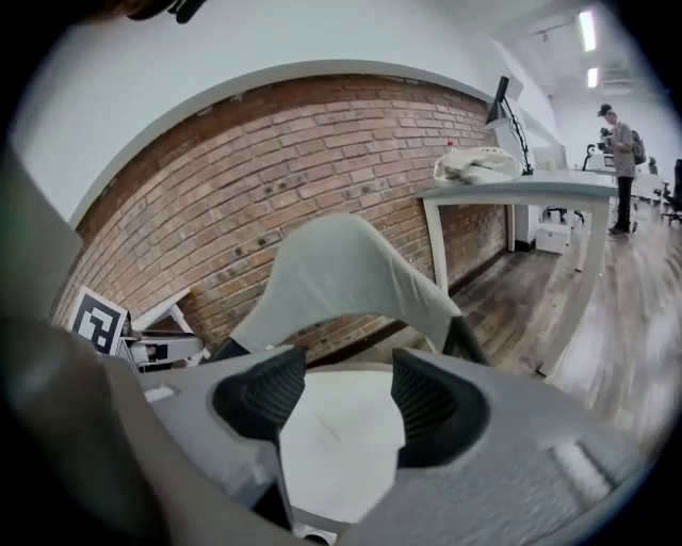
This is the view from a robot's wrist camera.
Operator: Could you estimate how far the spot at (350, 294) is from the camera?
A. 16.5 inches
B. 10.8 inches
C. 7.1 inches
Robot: A
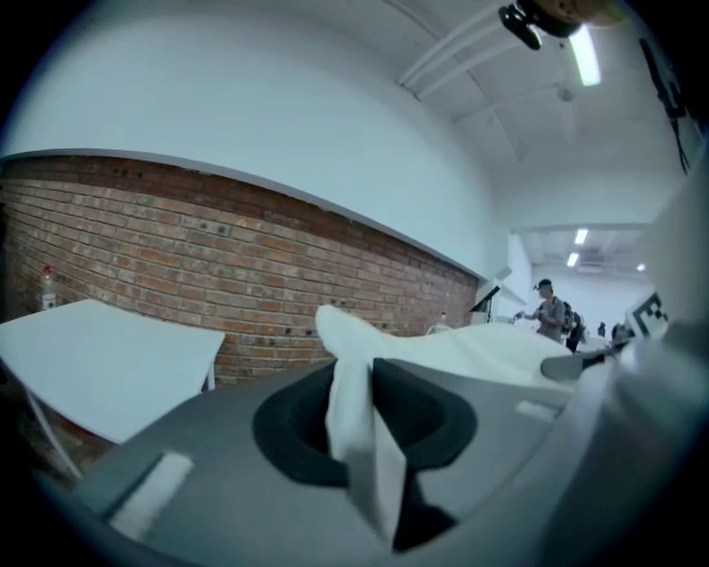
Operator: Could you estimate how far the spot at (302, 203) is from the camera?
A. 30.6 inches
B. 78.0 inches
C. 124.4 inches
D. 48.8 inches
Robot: A
